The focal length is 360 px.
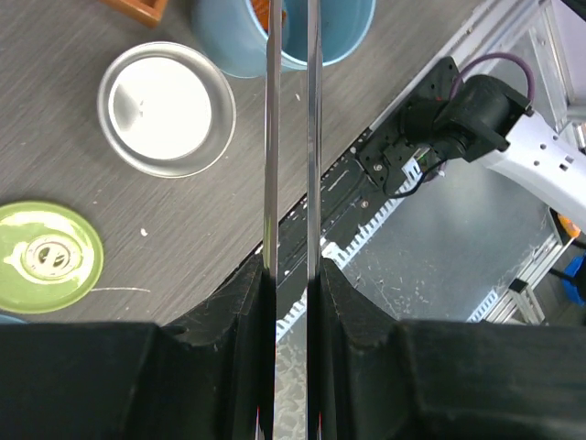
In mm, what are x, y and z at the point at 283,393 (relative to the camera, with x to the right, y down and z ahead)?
(-15, 264, 549)

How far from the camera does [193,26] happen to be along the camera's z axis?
349 mm

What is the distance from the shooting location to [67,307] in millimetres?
380

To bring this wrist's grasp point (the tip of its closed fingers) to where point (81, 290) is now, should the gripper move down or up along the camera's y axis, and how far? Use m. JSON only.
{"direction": "down", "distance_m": 0.054}

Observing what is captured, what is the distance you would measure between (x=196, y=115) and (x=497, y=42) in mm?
468

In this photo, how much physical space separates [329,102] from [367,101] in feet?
0.193

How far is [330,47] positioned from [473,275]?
55.6 cm

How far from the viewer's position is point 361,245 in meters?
0.532

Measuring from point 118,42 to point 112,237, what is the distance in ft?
0.633

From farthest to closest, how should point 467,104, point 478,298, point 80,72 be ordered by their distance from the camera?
point 478,298 > point 467,104 > point 80,72

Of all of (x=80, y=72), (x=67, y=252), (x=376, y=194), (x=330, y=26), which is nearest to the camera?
(x=330, y=26)

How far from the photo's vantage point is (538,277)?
0.790 m

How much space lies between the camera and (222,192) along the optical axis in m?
0.419

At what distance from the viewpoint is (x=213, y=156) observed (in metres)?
0.346

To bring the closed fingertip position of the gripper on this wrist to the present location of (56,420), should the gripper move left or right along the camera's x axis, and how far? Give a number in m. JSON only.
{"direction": "left", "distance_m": 0.017}

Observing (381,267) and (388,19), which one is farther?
(381,267)

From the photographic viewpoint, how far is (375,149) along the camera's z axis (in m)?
0.486

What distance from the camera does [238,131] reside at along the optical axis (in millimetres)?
407

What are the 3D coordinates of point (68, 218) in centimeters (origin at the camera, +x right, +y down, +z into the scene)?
(-21.7, -0.3, 34.3)

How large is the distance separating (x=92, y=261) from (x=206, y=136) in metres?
0.175

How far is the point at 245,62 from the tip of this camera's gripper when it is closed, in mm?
225

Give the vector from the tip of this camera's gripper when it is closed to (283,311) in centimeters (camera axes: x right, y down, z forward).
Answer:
(-1.2, 10.9, 35.5)

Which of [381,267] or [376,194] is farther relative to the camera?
[381,267]

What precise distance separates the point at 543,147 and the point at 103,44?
450mm

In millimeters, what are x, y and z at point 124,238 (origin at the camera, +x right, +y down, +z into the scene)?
(-182, 19, 386)

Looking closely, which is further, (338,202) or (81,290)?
(338,202)

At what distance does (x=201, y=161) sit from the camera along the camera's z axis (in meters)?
0.352
